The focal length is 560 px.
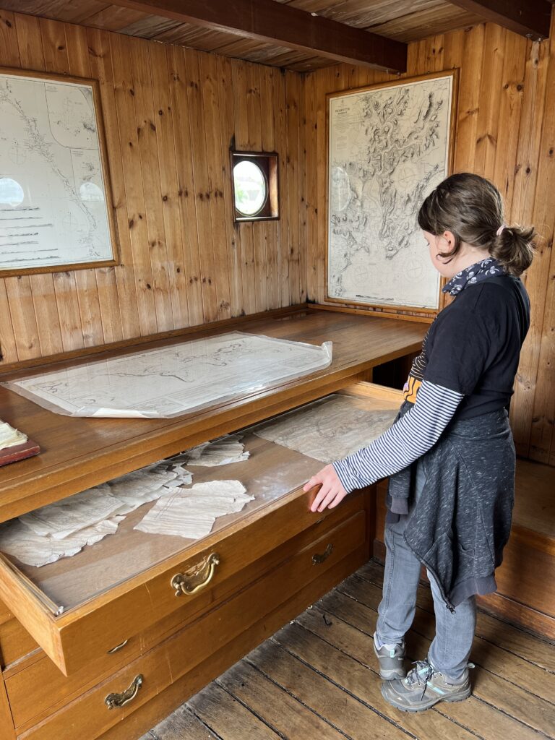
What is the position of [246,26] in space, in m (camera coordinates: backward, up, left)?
(-1.76, 1.09, 0.10)

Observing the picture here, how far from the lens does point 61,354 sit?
2.07m

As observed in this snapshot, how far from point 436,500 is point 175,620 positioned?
73 centimetres

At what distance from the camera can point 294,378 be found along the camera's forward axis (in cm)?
177

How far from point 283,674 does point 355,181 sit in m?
2.12

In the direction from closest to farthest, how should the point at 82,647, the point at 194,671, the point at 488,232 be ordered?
the point at 82,647
the point at 488,232
the point at 194,671

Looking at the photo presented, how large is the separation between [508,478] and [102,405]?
3.48 feet

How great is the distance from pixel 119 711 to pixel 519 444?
6.02 feet

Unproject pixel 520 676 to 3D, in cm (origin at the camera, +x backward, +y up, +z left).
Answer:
(-161, -89, -71)

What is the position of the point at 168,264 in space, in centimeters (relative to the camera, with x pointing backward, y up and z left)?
(-236, 45, 46)

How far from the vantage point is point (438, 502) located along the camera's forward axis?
4.22ft

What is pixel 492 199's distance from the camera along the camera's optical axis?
118cm

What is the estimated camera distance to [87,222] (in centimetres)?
206

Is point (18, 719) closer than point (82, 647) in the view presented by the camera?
No

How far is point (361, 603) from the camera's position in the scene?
1.94m

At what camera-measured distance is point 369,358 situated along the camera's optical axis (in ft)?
6.59

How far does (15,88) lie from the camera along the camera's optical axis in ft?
5.93

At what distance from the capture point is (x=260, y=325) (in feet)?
8.59

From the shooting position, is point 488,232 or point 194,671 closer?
point 488,232

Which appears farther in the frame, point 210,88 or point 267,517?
point 210,88

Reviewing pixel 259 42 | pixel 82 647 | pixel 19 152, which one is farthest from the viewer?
pixel 259 42

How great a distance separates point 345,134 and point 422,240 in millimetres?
662

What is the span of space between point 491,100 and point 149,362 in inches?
66.1
